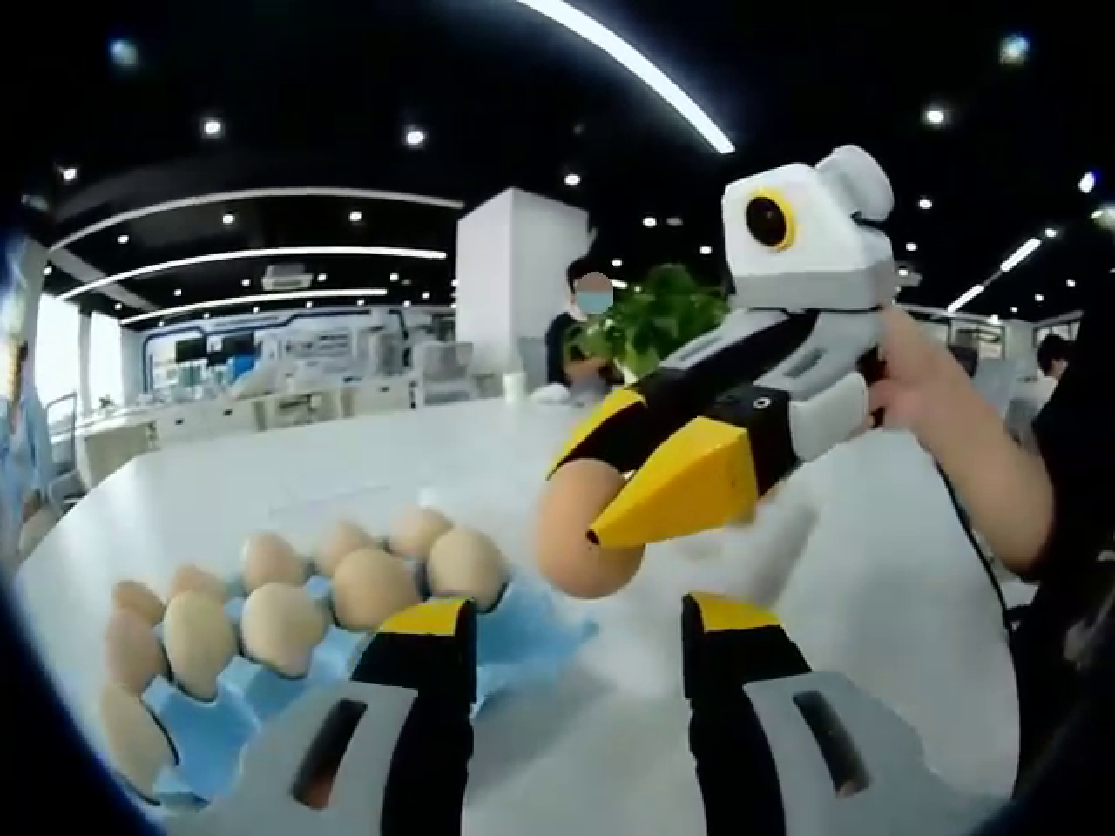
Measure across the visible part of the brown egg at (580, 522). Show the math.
True size ≈ 4.5 cm
Edges: (565, 465), (601, 596)
Size in the image = √((601 − 565)² + (596 − 465)²) = 136 px
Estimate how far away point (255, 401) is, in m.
1.82
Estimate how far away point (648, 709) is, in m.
0.12
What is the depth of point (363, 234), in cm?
396.6
